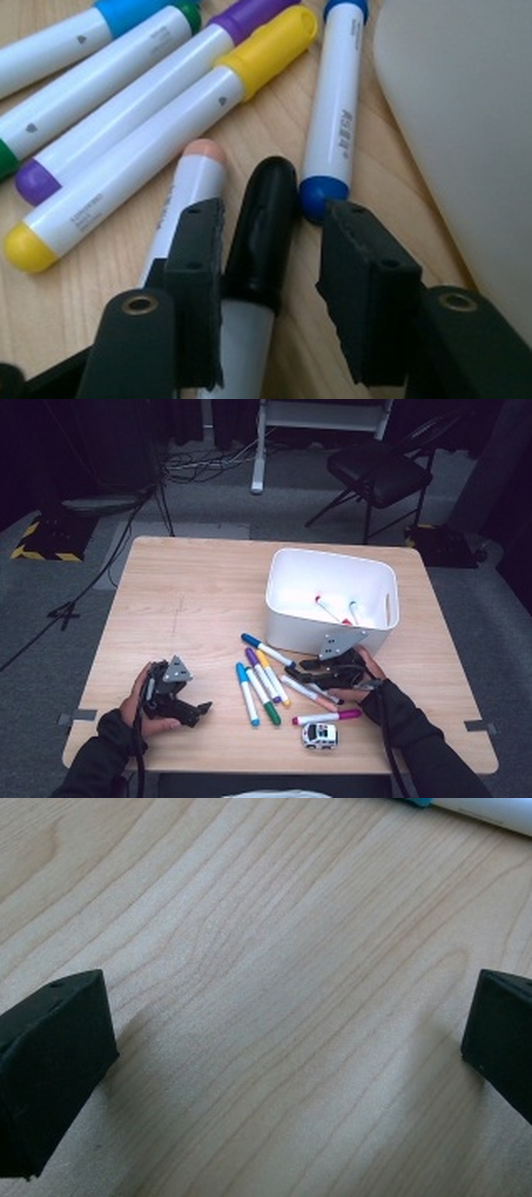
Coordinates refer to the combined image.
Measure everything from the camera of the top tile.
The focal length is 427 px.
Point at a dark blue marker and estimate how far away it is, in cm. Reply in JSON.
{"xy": [335, 94], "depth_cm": 14.1}
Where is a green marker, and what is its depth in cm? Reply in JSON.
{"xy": [8, 135], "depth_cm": 13.1}
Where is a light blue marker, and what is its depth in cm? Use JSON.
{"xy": [33, 52], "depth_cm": 15.1}
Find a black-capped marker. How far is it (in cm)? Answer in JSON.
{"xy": [259, 232], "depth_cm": 9.5}
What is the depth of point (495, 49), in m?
0.091
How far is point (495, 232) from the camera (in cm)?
10.3
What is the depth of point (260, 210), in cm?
9.9
